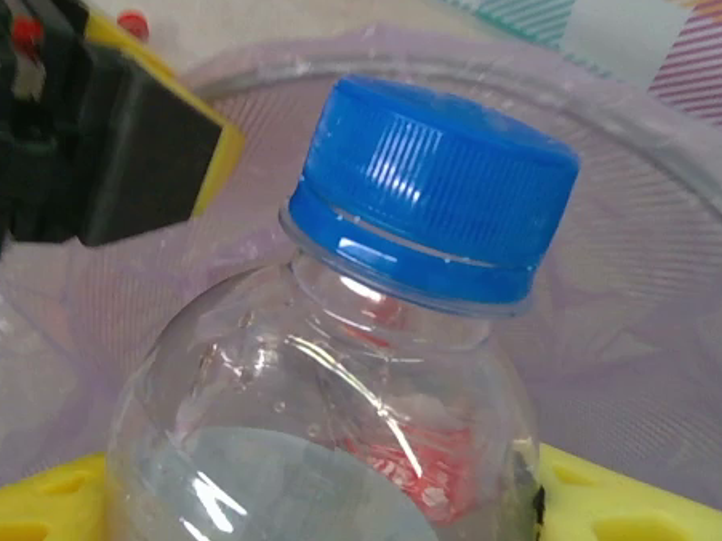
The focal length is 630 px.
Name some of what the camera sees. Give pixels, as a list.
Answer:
- clear plastic bottle (325, 488)

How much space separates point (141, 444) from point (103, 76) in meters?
0.127

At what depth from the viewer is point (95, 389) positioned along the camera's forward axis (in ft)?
0.738

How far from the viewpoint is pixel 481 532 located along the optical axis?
0.077 metres

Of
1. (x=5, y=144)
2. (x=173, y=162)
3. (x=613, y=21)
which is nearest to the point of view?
(x=5, y=144)

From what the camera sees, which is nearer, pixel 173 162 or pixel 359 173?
pixel 359 173

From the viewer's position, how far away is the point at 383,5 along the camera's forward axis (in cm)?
61.4

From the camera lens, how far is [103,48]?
174mm

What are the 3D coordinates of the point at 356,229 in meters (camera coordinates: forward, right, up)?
(0.076, -0.001, 0.005)

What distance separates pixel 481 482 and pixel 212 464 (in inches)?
1.27

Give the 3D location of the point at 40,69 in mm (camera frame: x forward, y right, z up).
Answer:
(158, -85, 54)

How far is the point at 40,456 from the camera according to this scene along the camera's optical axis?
0.201 metres

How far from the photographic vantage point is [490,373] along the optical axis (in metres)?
0.087

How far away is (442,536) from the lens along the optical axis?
0.244 ft

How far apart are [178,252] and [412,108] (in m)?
0.190

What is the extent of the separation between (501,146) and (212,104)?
0.166m

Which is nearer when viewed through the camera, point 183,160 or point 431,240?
point 431,240

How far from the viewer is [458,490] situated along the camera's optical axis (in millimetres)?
76
